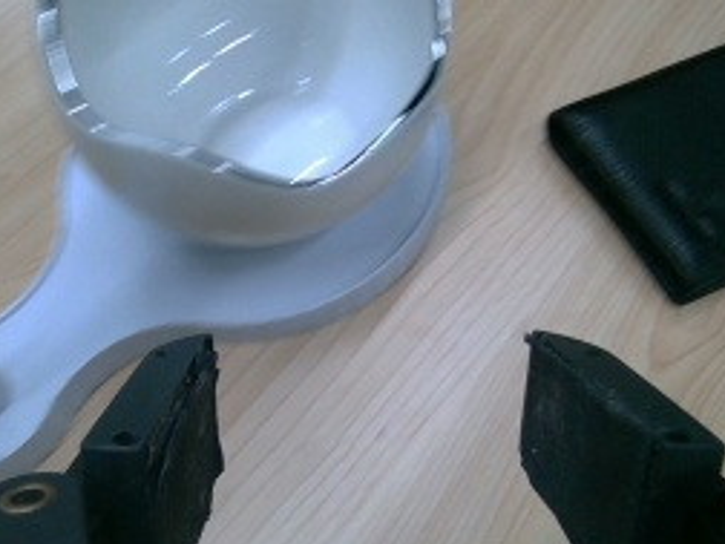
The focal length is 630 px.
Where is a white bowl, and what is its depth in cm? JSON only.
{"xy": [245, 107], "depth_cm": 27.1}
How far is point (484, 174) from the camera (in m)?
0.265
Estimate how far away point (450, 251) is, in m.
0.250
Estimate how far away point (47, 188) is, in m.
0.290
